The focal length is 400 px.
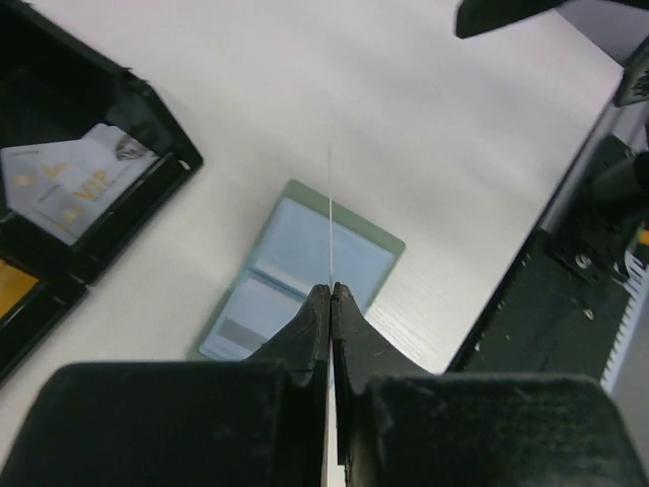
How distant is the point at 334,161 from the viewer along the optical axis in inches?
14.35

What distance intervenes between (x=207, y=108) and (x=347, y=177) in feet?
0.45

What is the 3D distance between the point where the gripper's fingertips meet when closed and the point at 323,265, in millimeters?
154

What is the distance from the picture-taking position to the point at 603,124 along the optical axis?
0.48 m

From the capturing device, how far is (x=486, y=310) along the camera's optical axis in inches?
14.04

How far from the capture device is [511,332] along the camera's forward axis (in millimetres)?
350

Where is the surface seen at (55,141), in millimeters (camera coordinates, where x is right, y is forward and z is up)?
(-211, 301, 79)

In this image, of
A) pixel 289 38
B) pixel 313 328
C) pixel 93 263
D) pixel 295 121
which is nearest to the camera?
pixel 313 328

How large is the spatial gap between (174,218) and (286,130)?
12.9cm

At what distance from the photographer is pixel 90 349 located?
0.871ft

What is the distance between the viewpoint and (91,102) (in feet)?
0.98

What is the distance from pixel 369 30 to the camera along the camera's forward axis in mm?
432

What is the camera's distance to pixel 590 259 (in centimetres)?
39.1

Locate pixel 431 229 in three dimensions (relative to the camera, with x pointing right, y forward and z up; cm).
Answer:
(9.4, 36.7, 1.3)

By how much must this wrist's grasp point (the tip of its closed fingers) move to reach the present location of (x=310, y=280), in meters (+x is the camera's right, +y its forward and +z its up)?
(-0.016, 0.159, -0.009)

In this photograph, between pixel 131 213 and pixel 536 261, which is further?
pixel 536 261

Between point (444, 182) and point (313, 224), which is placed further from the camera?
point (444, 182)

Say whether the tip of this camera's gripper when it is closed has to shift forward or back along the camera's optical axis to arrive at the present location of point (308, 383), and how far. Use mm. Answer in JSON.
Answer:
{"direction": "back", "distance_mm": 107}

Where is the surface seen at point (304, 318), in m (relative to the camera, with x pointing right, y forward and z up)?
(-0.007, 0.108, -0.020)

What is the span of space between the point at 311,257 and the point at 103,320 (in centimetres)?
15.2

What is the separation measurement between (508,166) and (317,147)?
0.21m

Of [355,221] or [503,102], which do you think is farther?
[503,102]

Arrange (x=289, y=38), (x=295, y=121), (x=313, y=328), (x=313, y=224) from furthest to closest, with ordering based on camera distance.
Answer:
(x=289, y=38)
(x=295, y=121)
(x=313, y=224)
(x=313, y=328)

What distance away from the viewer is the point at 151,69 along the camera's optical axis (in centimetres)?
34.8

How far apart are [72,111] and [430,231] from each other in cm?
31.7

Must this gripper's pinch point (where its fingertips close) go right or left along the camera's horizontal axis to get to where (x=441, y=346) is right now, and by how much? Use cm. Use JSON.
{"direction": "right", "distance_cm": 9.3}

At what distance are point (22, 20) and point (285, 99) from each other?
0.646 feet
